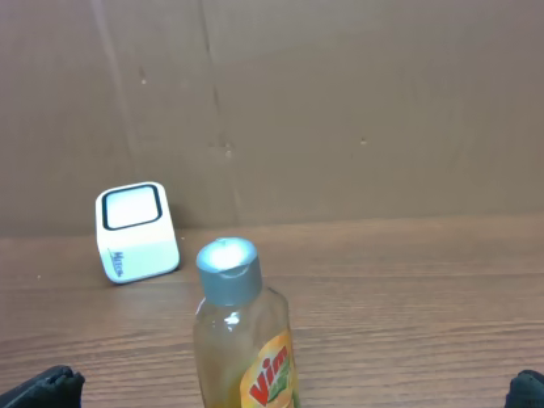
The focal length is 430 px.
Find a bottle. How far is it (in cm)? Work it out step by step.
Position in the image: (247, 369)
Edges: (197, 364), (291, 350)
Span in the image = sqrt((291 - 197)^2 + (364 - 350)^2) = 95 px
Physical span ≈ 5.1 cm
Depth = focal length * physical span / span in the image = 430 * 5.1 / 95 = 23.1 cm
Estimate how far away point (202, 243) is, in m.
0.617
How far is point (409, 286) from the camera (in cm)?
46.2
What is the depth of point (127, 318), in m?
0.457
